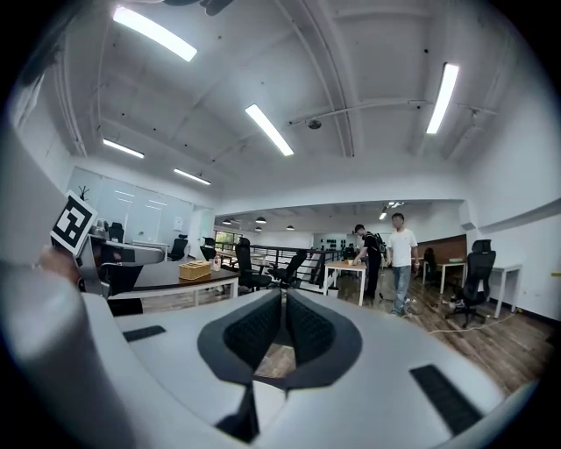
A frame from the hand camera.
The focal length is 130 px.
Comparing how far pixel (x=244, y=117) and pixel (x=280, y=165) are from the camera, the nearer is pixel (x=244, y=117).
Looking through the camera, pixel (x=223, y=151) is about 3.63 m away.
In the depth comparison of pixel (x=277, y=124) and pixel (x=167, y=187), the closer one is pixel (x=277, y=124).
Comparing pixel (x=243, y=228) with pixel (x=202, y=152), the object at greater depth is pixel (x=243, y=228).
